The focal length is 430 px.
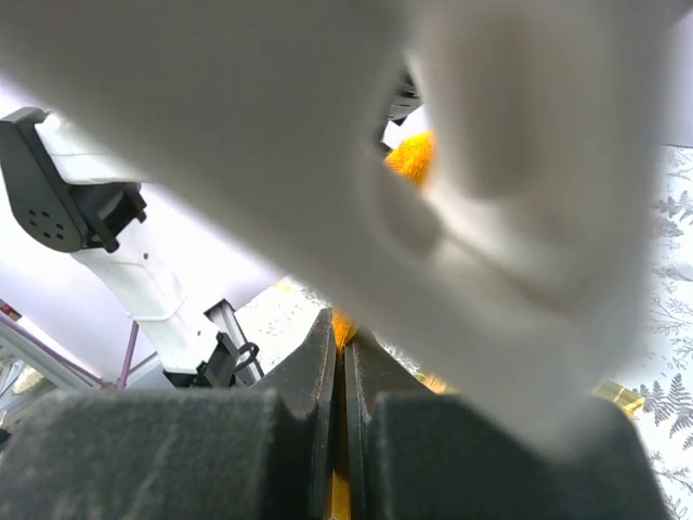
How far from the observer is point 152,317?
1.541 ft

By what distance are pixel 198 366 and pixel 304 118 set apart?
0.496 metres

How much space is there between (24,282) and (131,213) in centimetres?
45.0

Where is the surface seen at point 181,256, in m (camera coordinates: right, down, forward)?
(-0.314, -0.016, 0.805)

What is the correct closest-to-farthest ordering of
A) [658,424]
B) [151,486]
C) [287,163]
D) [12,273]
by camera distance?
[151,486], [287,163], [658,424], [12,273]

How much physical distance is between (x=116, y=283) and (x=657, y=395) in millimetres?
538

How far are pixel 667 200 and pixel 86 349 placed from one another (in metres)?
0.979

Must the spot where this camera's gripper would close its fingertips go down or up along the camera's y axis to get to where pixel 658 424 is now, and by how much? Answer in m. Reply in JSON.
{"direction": "down", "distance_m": 0.123}

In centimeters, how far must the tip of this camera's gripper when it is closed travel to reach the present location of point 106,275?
36.4

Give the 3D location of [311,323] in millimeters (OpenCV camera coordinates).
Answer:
(-59, 97, 703)

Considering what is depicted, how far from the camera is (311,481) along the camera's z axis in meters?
0.061

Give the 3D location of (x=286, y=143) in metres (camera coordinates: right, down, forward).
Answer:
(-0.011, -0.022, 0.076)

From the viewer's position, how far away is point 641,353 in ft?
1.409

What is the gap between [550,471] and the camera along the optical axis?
3.1 cm

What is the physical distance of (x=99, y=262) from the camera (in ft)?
1.341

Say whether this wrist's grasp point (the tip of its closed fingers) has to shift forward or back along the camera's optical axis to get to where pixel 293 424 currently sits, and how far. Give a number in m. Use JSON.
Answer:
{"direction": "back", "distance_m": 0.106}

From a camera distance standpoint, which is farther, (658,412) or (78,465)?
(658,412)

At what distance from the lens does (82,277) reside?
739 millimetres

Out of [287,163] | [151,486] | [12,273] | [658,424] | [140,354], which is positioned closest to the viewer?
[151,486]

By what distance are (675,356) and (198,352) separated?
0.512 m

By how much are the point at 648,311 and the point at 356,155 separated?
50.9 centimetres

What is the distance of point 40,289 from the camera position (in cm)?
71.9

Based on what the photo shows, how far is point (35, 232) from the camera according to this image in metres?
0.375

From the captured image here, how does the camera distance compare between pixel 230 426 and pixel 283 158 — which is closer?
pixel 230 426

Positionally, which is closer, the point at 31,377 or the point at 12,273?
the point at 12,273

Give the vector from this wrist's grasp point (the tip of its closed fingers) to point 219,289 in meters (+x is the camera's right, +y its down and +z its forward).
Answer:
(-0.258, 0.032, 0.715)

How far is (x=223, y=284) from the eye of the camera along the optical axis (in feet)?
2.832
